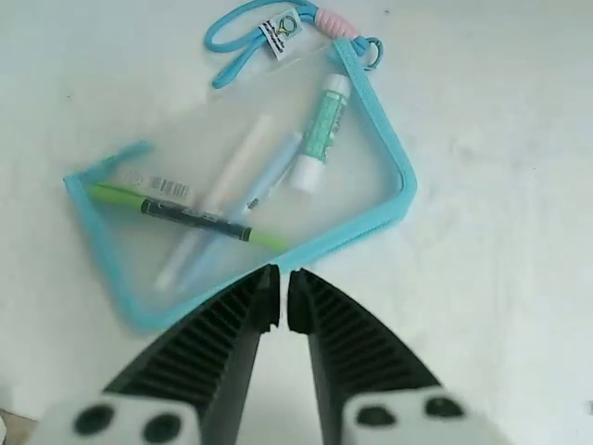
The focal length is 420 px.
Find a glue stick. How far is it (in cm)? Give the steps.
Pixel: (309, 164)
Edge pixels: (301, 189), (342, 75)
Span in pixels = sqrt((342 - 301)**2 + (189 - 75)**2) = 121 px
Actual span ~ 8.9 cm
Distance from the camera = focal length * actual span / span in pixels = 420 * 8.9 / 121 = 30.9 cm
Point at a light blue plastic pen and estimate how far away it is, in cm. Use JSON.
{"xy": [279, 164], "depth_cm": 30.0}
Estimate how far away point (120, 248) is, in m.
0.302
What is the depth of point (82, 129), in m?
0.317
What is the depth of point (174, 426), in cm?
7.2
